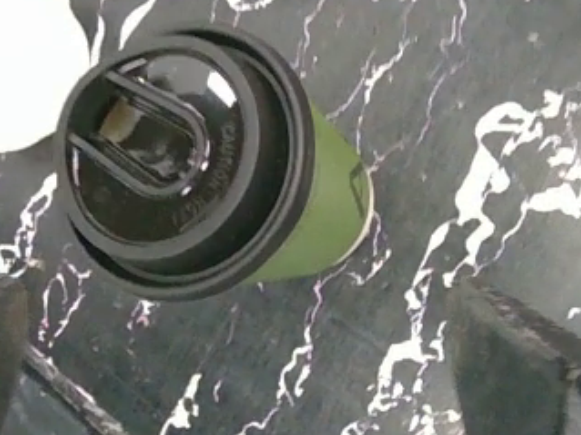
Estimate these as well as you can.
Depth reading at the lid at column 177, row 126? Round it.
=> 0.24 m
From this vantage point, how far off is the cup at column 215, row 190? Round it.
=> 0.23 m
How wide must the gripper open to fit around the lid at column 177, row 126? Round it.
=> 0.07 m
